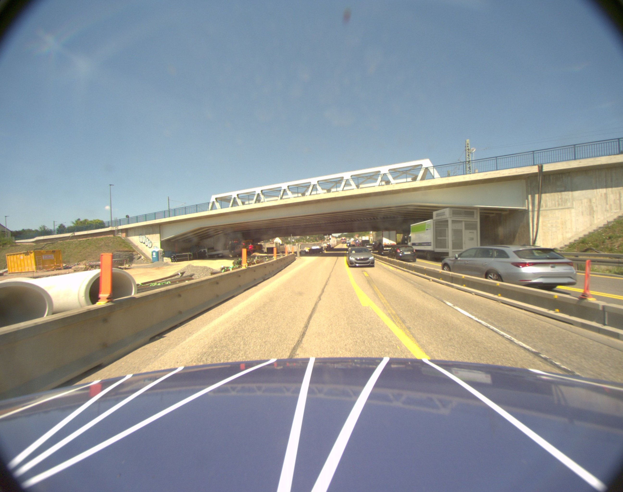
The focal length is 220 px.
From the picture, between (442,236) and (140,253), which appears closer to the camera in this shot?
(442,236)

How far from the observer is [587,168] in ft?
56.1

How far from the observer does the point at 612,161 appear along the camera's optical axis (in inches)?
654

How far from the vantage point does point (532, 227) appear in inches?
753

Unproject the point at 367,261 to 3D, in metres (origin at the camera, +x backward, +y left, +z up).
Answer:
(-15.84, -3.94, -0.98)

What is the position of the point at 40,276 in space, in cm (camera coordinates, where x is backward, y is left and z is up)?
(-2147, 2671, -274)

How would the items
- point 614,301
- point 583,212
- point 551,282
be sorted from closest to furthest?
point 551,282
point 614,301
point 583,212

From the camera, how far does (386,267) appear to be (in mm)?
15385

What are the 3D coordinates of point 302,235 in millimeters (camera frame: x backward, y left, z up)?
(-71618, 3348, 4341)

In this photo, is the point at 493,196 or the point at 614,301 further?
the point at 493,196

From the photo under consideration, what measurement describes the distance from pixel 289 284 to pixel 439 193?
793 inches

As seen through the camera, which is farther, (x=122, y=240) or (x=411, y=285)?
(x=122, y=240)

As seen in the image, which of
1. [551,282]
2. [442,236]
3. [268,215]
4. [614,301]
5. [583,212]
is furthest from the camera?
[268,215]

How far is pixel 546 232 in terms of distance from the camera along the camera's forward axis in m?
18.8

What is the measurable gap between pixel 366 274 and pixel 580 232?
19882mm

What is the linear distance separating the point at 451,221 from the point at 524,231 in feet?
32.0

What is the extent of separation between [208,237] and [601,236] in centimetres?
5356

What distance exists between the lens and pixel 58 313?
4459 mm

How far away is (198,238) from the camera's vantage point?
45.8 metres

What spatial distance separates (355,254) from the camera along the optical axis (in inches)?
650

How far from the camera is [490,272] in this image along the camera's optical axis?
7.23 meters

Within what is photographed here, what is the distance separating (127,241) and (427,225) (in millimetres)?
47100

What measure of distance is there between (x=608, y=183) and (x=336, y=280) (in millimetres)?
24393
